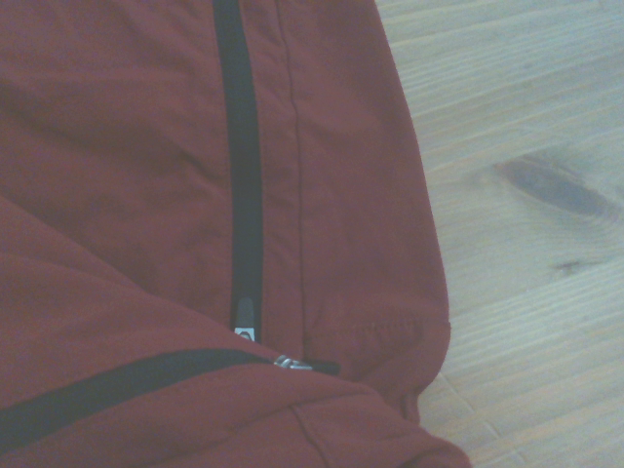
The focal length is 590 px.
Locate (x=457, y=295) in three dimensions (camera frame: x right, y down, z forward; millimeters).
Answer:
(55, 20, 220)

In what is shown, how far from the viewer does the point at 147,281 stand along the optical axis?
0.666 feet

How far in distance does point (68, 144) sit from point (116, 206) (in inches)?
1.13

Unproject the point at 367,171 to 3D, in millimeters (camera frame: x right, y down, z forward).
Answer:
(23, -27, 229)

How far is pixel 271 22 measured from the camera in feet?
0.805

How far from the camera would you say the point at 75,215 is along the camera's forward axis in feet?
0.679

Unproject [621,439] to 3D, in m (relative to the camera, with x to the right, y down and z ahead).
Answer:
(0.112, 0.071, 0.213)

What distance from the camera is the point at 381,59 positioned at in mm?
240

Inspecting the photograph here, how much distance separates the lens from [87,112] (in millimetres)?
214

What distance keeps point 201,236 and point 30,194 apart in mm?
59

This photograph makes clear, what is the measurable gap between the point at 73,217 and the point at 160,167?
0.035 meters

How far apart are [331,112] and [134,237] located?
89 mm

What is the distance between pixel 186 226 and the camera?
0.699 feet

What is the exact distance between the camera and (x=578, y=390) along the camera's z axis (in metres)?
0.216

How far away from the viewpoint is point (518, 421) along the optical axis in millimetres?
211

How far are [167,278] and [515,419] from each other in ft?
0.435

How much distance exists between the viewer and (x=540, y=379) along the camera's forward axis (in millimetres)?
216

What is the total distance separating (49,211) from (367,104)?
12.5 centimetres
